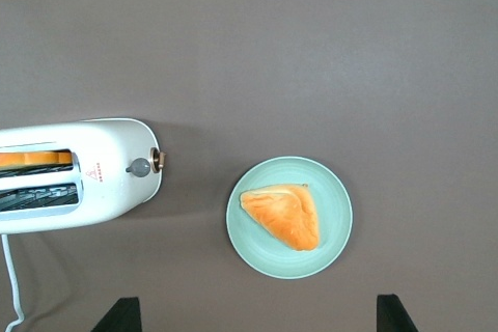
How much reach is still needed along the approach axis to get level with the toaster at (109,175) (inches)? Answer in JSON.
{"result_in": 12.9}

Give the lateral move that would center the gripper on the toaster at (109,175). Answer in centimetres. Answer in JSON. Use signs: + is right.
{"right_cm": -20.8}

